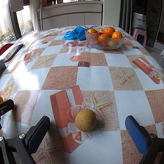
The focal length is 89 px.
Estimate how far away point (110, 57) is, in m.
0.210
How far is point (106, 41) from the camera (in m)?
0.201
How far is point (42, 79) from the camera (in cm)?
16.4
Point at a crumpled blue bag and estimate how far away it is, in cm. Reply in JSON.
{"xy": [74, 34], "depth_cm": 28.6}
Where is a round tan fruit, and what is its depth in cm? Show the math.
Location: (85, 120)
Edges: (80, 130), (91, 109)
Size in pixels = sqrt((91 - 80)^2 + (130 - 109)^2) = 24 px
Actual size ≈ 2.7 cm
Distance = focal length * actual size / size in pixels = 89 * 2.7 / 24 = 10.0 cm
